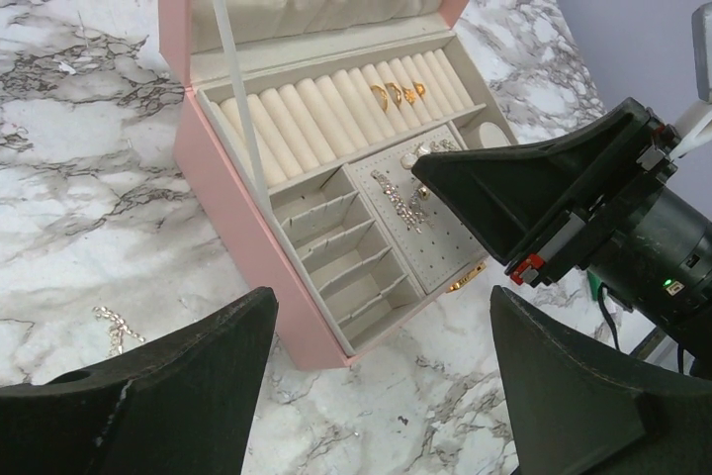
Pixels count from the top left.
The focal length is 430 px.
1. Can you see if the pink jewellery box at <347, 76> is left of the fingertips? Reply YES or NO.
YES.
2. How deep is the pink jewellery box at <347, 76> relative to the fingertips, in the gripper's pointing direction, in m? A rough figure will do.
0.20
